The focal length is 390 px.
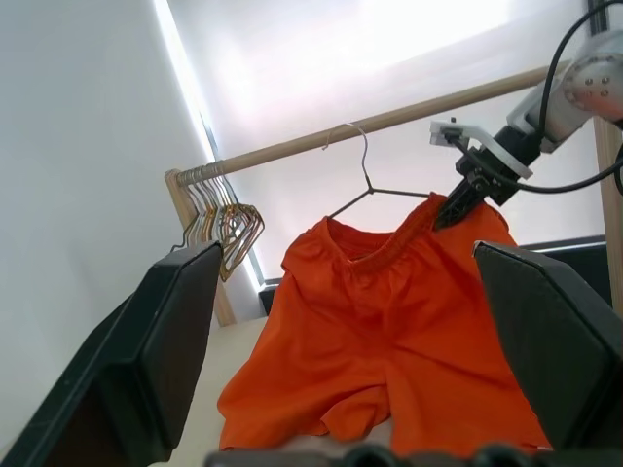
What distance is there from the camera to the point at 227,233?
772mm

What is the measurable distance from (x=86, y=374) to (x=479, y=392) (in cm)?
42.4

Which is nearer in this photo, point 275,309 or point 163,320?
point 163,320

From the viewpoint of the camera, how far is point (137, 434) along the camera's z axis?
6.9 centimetres

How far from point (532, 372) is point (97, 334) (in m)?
0.09

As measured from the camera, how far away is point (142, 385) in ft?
0.22

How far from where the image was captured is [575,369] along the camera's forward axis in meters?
0.07

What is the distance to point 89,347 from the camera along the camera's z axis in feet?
0.21

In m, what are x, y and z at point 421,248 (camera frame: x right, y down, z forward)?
(0.133, 0.018, 0.462)

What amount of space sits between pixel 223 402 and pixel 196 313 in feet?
1.42

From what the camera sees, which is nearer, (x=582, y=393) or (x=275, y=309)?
(x=582, y=393)

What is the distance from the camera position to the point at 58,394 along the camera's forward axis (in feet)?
0.20

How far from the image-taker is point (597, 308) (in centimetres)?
6.8

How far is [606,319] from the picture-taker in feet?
0.22

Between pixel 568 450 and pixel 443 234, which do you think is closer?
pixel 568 450

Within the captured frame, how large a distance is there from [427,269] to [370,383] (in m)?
0.15

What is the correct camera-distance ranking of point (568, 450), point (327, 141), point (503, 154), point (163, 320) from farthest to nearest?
point (327, 141), point (503, 154), point (163, 320), point (568, 450)

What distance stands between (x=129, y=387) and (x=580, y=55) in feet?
1.43

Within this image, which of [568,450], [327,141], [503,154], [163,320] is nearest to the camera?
[568,450]

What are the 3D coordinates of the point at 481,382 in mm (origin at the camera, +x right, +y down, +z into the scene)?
(183, 160, 408)

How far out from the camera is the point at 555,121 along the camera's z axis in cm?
37.7

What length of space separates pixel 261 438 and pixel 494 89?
22.36 inches

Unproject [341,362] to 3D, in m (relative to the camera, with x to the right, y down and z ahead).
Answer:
(0.038, 0.158, 0.470)
